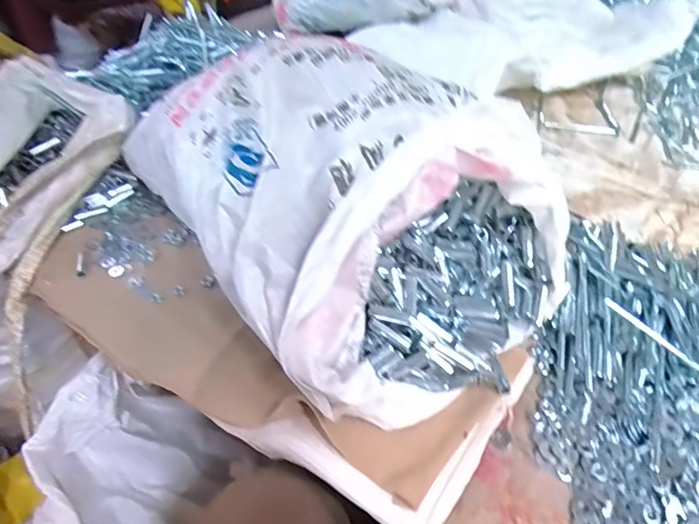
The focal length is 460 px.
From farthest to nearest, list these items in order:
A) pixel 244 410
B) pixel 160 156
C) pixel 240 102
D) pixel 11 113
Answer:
1. pixel 11 113
2. pixel 160 156
3. pixel 240 102
4. pixel 244 410

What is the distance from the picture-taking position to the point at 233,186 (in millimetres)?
467

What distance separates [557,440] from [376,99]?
385 mm

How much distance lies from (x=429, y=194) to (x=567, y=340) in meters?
0.206

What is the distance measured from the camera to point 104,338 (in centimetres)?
53.6

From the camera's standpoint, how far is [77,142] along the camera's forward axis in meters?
0.697

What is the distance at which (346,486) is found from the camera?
0.394 m

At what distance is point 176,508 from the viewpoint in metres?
0.623

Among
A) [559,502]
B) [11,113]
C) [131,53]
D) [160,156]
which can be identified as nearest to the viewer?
[559,502]

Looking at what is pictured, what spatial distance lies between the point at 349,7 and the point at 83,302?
0.833 meters

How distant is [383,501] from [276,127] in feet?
1.250

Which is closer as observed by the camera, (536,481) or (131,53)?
(536,481)

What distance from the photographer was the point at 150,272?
59.7 centimetres

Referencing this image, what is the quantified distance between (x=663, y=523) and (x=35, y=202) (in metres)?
0.760

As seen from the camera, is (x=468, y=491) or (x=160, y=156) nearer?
(x=468, y=491)

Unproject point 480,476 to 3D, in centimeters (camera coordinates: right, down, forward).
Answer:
(11.3, 18.4, 39.0)

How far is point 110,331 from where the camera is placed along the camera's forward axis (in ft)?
1.777

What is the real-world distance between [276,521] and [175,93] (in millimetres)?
533

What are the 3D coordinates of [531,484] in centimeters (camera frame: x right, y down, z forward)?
(15.5, 18.9, 38.2)

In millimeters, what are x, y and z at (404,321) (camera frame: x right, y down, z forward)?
(55, 58, 449)

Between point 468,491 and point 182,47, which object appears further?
point 182,47

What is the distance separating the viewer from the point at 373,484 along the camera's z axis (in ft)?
1.271

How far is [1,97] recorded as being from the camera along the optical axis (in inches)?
27.15
